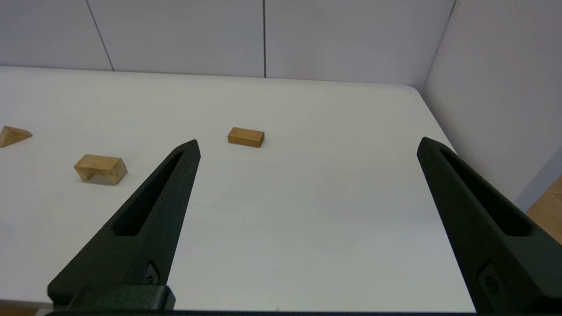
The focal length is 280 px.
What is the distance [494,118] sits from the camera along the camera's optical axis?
437 mm

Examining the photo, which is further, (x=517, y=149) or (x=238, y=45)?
(x=238, y=45)

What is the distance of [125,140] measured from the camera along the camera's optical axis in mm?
496

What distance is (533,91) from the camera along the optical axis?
369 mm

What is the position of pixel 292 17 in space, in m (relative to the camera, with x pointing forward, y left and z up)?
(0.589, -0.022, 0.296)

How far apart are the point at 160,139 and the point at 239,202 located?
0.21 m

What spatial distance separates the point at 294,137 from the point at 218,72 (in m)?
0.30

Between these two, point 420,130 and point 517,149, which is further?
point 420,130

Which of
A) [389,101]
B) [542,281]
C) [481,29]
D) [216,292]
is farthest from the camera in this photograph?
[389,101]

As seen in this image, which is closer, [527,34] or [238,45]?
[527,34]

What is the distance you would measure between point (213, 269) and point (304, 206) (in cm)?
14.2

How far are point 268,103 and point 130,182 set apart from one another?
0.31 meters

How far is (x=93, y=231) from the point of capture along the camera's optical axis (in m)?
0.35

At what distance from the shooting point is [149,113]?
1.859 feet

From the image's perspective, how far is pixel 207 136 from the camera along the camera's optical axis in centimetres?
50.6

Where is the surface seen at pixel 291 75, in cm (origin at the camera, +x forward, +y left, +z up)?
(67.5, -2.3, 19.9)

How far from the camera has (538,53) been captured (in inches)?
14.40

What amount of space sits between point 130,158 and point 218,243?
23.1 centimetres

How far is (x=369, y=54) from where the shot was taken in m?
0.63

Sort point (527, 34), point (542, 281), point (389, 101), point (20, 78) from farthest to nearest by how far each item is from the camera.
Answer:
point (20, 78)
point (389, 101)
point (527, 34)
point (542, 281)

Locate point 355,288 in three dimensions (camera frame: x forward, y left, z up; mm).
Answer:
(302, -79, -138)

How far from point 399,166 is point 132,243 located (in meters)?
0.44

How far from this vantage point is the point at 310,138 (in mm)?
508
